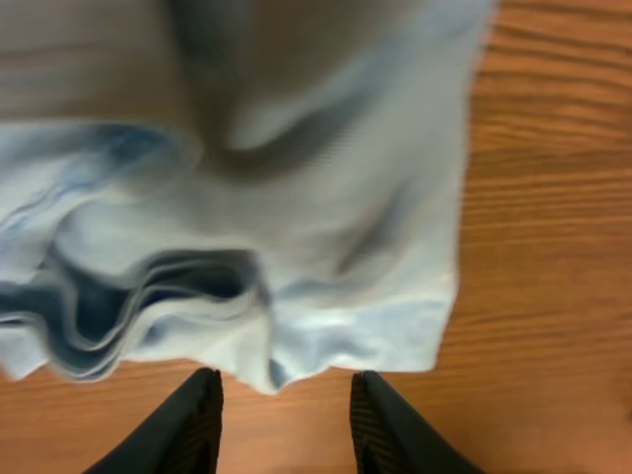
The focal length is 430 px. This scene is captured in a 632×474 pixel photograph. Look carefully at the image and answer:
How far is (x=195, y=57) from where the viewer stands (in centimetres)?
13.3

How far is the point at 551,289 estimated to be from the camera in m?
0.219

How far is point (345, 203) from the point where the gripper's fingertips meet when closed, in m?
0.084

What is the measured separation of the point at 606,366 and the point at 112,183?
0.948ft

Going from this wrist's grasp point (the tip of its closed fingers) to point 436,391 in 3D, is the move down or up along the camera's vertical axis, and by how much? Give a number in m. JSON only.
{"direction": "down", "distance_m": 0.058}

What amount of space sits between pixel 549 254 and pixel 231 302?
14.7 centimetres

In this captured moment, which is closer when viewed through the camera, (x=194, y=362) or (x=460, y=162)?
(x=460, y=162)

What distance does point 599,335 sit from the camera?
0.246m

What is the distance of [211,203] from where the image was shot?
6.00 inches

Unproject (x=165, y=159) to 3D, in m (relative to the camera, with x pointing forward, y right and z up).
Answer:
(0.141, -0.051, 0.026)

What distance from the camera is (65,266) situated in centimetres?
16.3

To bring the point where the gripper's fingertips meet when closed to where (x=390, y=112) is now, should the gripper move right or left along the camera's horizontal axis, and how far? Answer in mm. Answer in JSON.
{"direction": "right", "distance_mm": 32}

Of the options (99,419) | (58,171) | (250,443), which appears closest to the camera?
(58,171)

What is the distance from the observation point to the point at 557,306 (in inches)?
8.94

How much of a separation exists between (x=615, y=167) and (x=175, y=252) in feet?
0.586

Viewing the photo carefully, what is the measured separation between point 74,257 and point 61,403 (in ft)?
0.386

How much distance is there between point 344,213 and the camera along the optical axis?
16.4 centimetres

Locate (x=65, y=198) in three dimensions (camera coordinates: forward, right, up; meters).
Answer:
(0.142, -0.088, 0.014)

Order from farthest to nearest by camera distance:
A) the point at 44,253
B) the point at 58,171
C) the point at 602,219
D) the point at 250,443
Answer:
the point at 250,443 > the point at 602,219 > the point at 44,253 > the point at 58,171

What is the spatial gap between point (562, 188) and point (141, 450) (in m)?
0.183

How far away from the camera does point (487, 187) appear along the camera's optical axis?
0.176m

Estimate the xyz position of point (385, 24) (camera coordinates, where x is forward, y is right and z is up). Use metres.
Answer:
(0.129, 0.021, 0.064)

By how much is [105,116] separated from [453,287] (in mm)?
159

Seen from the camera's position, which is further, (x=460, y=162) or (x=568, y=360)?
(x=568, y=360)

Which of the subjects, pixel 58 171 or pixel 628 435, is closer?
pixel 58 171

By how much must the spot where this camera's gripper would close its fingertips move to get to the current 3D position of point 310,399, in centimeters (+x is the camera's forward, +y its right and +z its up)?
(15.7, 0.3, -6.1)

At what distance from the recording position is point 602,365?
0.266 metres
